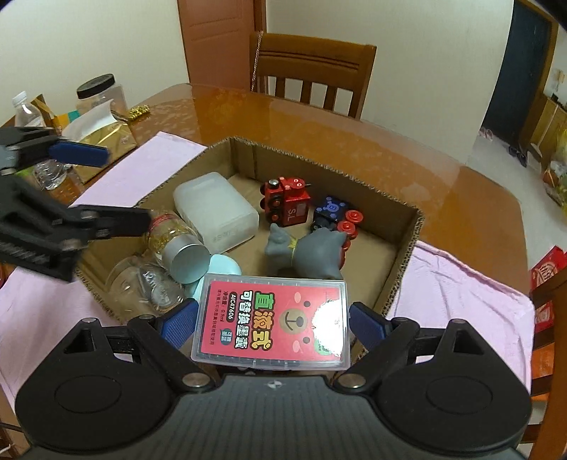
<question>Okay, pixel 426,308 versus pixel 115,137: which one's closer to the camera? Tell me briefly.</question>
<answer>pixel 426,308</answer>
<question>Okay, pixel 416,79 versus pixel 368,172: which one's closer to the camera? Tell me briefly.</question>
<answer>pixel 368,172</answer>
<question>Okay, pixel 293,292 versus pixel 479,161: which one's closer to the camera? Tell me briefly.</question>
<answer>pixel 293,292</answer>
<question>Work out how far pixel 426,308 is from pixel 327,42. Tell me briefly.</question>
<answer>Best guess: 72.8cm.</answer>
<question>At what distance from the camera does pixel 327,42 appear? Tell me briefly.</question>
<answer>Estimated at 58.1cm.</answer>
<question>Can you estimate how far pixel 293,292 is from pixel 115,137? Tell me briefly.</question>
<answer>45.9cm</answer>
